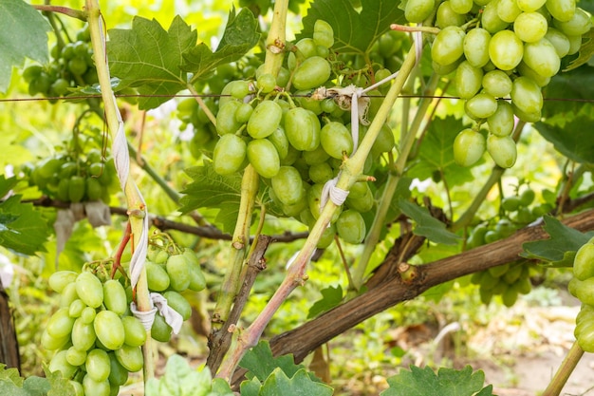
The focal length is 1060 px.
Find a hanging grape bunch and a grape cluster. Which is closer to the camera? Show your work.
Hanging grape bunch: at (295, 132), depth ≈ 66.4 cm
Grape cluster: at (75, 177), depth ≈ 113.5 cm
Comparison: 66.4 < 113.5
Closer: hanging grape bunch
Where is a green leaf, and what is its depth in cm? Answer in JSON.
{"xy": [151, 58], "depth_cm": 75.1}
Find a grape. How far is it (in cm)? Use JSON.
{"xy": [109, 330], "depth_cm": 61.9}
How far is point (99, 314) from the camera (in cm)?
62.4
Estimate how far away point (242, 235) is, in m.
0.72
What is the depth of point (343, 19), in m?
0.84
